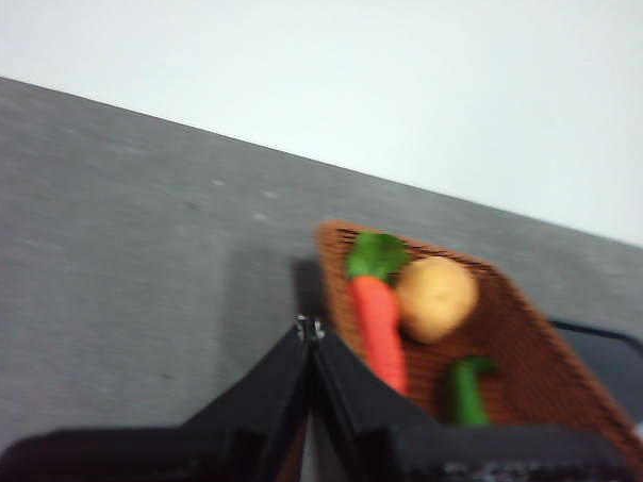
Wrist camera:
### If the gripper visits the pepper at <466, 406> and then comes home, is the homeward part of the trip rightward as seen from the wrist camera?
no

### Should the camera pan left to bring the tan potato to the centre of the shot?
no

